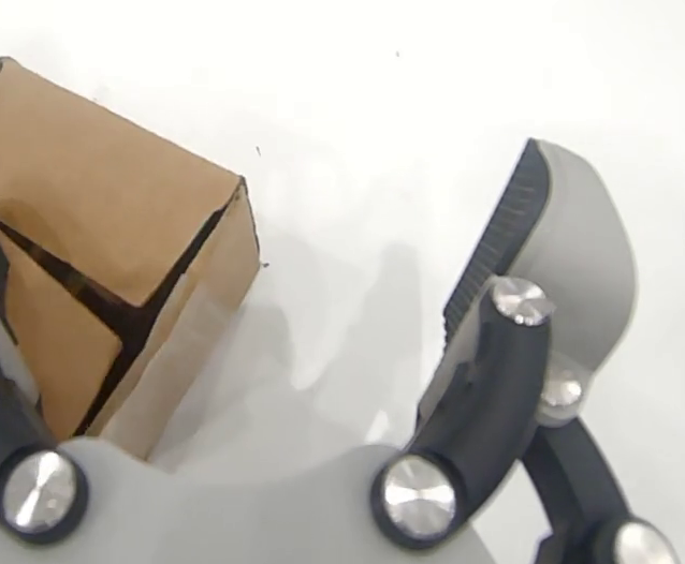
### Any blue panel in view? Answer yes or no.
No

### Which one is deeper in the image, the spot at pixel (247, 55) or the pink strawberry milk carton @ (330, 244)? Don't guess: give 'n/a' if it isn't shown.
n/a

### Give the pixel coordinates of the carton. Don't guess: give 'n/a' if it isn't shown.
(81, 206)

